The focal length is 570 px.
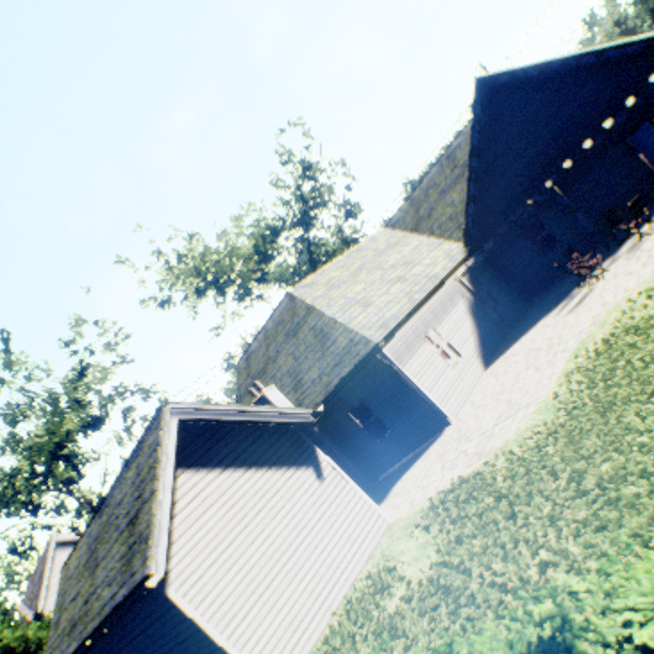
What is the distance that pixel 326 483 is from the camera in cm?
1366

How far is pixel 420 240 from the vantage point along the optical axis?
94.0ft

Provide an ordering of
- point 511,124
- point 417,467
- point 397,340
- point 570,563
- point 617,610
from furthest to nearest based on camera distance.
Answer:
point 511,124 → point 397,340 → point 417,467 → point 570,563 → point 617,610

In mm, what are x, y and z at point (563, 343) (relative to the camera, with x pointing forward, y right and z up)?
(14579, 6132, -483)

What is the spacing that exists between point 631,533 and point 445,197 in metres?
24.5

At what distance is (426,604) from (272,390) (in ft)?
43.4

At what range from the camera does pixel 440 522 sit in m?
10.8

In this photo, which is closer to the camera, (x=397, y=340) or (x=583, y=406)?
(x=583, y=406)

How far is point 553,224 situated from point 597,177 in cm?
232

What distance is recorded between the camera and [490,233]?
2511 cm

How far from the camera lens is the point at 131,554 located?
11.1 metres

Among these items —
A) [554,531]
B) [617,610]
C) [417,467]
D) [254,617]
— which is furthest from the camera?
[417,467]

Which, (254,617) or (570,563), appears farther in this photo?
(254,617)

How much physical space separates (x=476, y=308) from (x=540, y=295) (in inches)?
136

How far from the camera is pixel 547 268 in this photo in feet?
80.2

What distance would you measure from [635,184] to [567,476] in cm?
1738

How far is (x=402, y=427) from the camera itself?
18.8m

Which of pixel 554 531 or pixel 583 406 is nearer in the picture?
pixel 554 531

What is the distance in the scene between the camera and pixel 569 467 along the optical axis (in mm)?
8172

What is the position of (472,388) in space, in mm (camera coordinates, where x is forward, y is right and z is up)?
(19346, 5024, -2177)

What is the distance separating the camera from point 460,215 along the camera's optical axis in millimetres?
27080

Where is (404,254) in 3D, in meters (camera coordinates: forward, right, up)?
(26.82, 3.61, 3.17)

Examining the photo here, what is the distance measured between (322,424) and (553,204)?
12806 mm
